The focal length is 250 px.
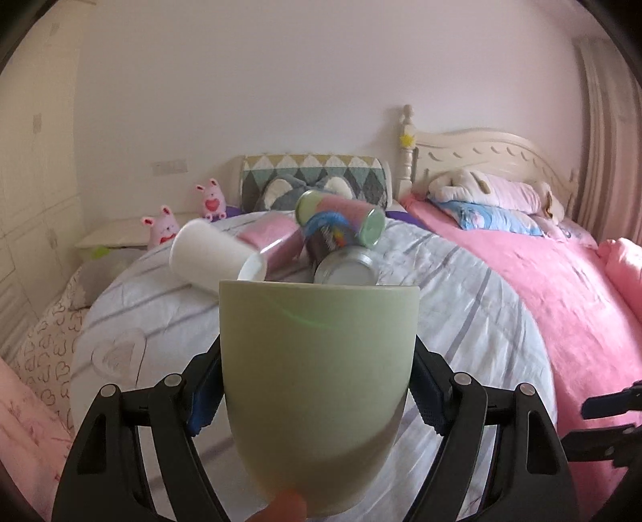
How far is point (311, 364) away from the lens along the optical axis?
6.6 cm

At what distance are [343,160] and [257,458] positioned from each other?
3.830ft

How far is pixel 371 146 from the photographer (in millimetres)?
1152

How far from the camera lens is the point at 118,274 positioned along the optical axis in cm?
80.6

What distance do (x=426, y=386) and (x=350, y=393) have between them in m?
0.03

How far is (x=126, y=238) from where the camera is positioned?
102.0cm

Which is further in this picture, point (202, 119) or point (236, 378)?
point (202, 119)

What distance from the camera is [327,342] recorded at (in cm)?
6.6

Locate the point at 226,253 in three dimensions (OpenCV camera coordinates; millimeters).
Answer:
(-83, -10, 220)

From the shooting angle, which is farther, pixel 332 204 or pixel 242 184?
pixel 242 184

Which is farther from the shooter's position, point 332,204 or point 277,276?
point 332,204

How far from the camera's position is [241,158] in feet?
3.59

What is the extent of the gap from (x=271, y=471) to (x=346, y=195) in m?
0.99

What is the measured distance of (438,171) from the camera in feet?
3.78

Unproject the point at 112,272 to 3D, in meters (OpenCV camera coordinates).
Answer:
(-0.880, 0.036, 0.805)

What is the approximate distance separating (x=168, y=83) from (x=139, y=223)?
0.87m

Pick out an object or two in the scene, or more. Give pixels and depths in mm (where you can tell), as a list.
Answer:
- pink cup [277,241]: 272 mm
- pale green cup [317,361]: 66 mm
- pink blanket [542,289]
- striped white quilt [462,305]: 232 mm
- white cup [213,257]: 218 mm
- pink-and-green bottle [348,206]: 339 mm

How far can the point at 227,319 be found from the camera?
2.97 inches
